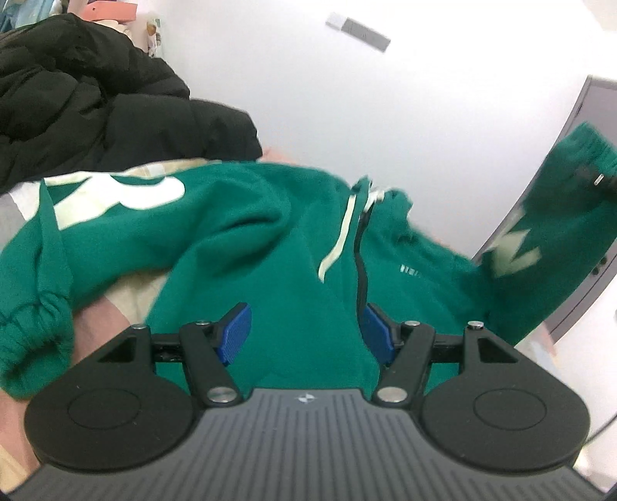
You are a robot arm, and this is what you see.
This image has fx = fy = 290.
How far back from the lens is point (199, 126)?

~0.48 metres

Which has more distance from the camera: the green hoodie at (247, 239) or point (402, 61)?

Point (402, 61)

